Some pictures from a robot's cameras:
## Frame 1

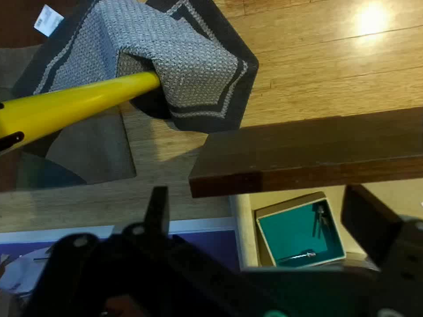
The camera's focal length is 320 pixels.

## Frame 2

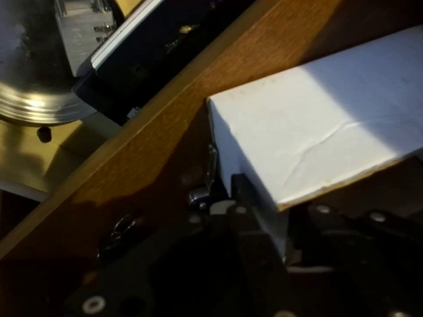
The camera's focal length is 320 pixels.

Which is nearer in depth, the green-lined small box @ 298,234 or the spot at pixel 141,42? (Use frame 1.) The green-lined small box @ 298,234
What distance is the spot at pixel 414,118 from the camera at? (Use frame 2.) About 15.9 cm
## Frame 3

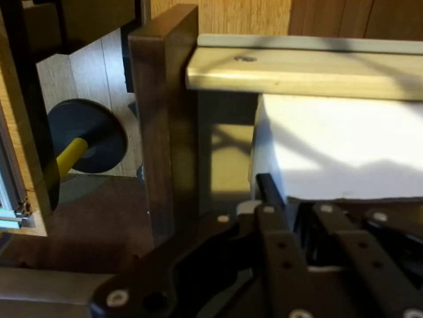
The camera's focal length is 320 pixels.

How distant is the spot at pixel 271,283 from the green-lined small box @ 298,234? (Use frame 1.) About 26.3 cm
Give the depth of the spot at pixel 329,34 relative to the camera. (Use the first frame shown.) About 120.5 cm
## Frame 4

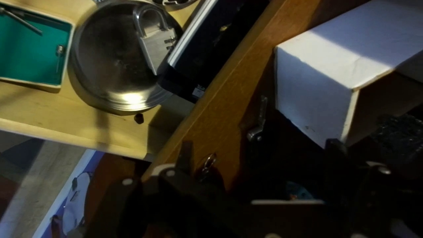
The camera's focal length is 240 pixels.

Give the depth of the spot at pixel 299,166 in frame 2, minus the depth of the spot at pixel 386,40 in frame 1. -102.2 cm
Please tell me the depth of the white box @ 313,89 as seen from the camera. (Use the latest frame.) About 20.5 cm
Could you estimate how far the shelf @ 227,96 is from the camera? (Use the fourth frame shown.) About 24.0 cm
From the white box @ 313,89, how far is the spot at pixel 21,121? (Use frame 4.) About 25.8 cm
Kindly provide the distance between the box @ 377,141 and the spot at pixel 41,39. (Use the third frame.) About 57.1 cm
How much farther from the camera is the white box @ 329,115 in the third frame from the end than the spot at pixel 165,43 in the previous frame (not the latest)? 2.4 cm
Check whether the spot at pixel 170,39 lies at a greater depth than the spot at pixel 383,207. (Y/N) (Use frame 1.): Y
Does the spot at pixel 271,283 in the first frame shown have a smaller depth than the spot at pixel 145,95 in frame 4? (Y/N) Y
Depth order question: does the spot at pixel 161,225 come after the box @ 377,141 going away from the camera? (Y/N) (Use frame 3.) Y
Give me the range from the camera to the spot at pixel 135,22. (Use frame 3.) About 114.4 cm
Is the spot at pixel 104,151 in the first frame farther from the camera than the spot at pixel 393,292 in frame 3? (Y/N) Y
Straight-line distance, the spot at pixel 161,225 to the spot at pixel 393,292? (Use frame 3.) About 14.1 cm
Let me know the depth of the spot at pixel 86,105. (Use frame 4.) About 30.7 cm
